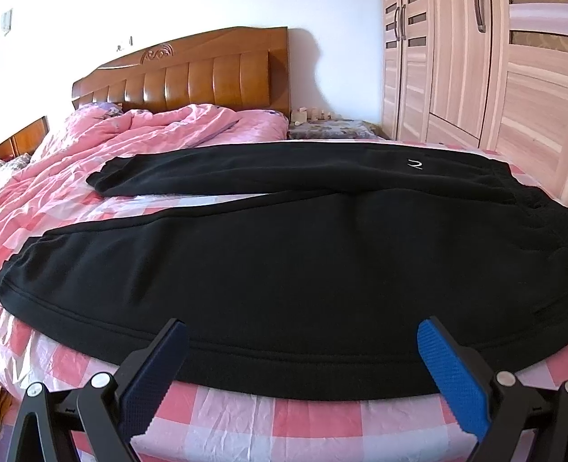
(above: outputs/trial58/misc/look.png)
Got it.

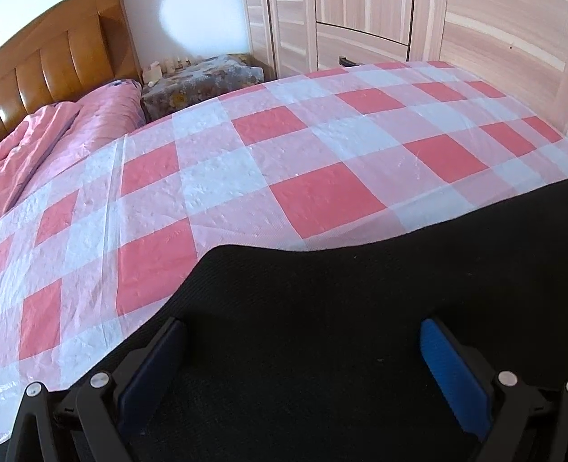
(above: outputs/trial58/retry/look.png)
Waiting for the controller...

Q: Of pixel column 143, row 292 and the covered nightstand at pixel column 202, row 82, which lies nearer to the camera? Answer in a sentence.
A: Between pixel column 143, row 292 and the covered nightstand at pixel column 202, row 82, the one that comes first in depth is pixel column 143, row 292.
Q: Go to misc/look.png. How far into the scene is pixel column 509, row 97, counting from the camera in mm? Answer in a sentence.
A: As far as I can tell, pixel column 509, row 97 is 477 millimetres from the camera.
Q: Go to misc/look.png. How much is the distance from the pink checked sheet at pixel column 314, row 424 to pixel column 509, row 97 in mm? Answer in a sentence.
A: The 3D distance between the pink checked sheet at pixel column 314, row 424 and pixel column 509, row 97 comes to 801 millimetres.
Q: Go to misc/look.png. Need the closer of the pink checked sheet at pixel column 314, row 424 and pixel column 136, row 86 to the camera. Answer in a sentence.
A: When the pink checked sheet at pixel column 314, row 424 and pixel column 136, row 86 are compared by distance to the camera, the closer is the pink checked sheet at pixel column 314, row 424.
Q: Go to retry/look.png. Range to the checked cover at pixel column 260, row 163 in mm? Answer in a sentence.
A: The photo places the checked cover at pixel column 260, row 163 at a depth of 211 millimetres.
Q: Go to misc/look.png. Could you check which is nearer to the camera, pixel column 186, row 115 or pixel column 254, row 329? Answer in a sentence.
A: Looking at pixel column 186, row 115 and pixel column 254, row 329, what sits nearer the lens is pixel column 254, row 329.
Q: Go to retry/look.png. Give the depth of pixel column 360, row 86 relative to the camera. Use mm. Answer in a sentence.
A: Seen from the camera, pixel column 360, row 86 lies at a depth of 295 millimetres.
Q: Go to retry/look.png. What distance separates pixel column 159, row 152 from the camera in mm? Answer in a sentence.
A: Pixel column 159, row 152 is at a depth of 244 millimetres.
